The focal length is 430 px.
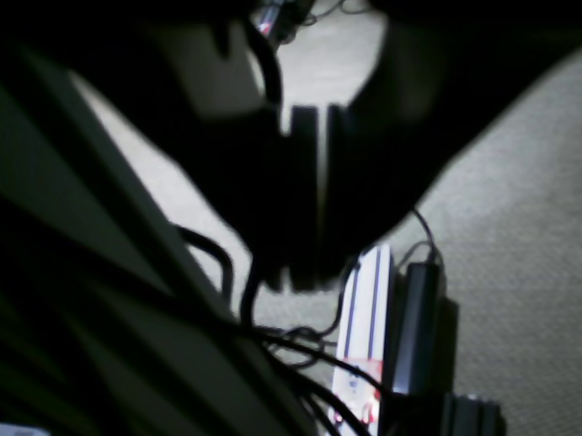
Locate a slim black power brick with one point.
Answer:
(419,328)

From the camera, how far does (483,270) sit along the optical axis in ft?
2.072

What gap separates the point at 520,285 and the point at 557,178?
0.230m

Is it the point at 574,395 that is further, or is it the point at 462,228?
the point at 462,228

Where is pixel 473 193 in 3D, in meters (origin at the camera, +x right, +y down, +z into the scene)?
(0.317, -0.042, 0.739)

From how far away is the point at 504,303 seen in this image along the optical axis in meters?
0.590

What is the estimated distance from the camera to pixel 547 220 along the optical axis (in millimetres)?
662

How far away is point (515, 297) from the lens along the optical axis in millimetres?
592

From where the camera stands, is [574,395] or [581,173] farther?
[581,173]

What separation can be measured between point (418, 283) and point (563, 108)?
0.514 metres

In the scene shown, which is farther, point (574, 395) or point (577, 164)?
point (577, 164)

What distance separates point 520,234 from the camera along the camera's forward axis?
65.8 cm

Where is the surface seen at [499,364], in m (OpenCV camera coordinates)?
(0.258, 0.183, 0.541)

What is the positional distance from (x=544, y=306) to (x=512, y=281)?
0.049 metres

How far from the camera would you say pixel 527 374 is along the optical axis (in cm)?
52.6

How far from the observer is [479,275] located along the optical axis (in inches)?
24.68

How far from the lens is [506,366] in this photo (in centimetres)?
53.7

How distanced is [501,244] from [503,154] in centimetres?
21.5
